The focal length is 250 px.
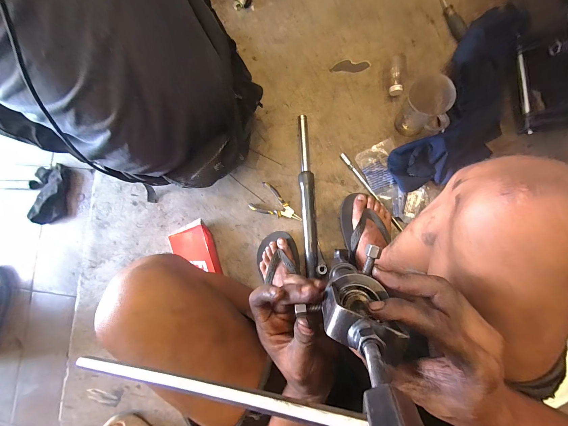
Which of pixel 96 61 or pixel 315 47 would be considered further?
pixel 315 47

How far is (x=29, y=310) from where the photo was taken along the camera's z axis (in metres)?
0.777

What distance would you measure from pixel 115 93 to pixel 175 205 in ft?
1.373

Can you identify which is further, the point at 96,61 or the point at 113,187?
the point at 113,187

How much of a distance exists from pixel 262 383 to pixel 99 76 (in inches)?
17.43

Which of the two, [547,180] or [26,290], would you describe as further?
[26,290]

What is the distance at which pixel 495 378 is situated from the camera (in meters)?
0.160

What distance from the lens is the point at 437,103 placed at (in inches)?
22.91

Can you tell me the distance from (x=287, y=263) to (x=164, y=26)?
503 mm

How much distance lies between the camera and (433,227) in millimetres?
258

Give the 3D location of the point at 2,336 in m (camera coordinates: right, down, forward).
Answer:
(-0.888, 0.388, 0.780)

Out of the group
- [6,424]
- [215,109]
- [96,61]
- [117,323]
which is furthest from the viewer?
[6,424]

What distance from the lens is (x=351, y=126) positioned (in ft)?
2.220

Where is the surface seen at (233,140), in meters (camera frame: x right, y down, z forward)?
(-0.109, -0.156, 0.534)

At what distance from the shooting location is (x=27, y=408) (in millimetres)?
770

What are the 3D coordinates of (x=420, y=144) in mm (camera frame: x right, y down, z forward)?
(338, -169, 614)

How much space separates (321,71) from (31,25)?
0.608 m

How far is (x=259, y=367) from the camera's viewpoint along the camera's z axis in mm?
303

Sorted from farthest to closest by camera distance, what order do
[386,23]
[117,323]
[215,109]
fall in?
[386,23] > [215,109] > [117,323]

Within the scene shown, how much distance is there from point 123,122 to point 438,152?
648 mm

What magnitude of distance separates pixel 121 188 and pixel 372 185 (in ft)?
2.401

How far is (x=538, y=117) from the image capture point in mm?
603

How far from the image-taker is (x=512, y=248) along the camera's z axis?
0.572 ft
